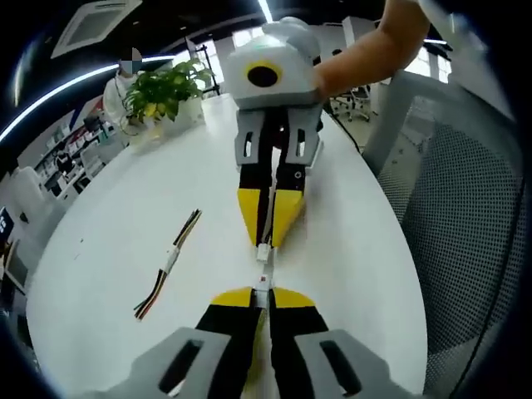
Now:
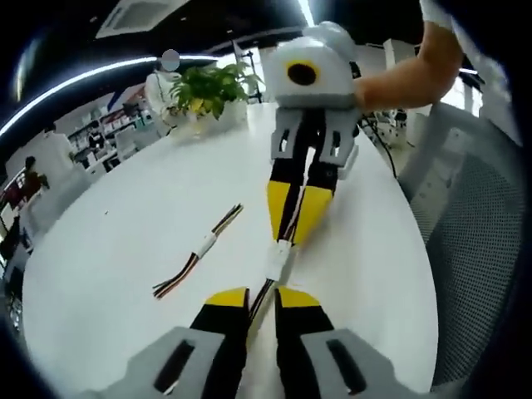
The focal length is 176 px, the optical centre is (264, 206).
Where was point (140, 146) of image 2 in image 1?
[105, 160]
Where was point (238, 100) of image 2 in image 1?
[193, 97]
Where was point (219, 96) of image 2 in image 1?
[173, 96]
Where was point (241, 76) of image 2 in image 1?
[193, 73]
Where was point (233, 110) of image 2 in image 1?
[188, 108]
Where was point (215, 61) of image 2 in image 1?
[170, 60]
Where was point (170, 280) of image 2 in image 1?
[146, 300]
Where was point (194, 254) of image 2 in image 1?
[161, 271]
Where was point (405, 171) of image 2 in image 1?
[370, 145]
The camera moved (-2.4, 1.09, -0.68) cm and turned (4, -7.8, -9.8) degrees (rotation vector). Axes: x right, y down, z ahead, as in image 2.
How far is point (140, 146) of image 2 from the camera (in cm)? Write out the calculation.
In image 1: (105, 160)
Lens distortion: too large to triangulate
Estimated depth ≈ 209.2 cm
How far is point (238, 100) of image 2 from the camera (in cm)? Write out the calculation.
In image 1: (193, 97)
Lens distortion: too large to triangulate
Estimated depth ≈ 61.4 cm
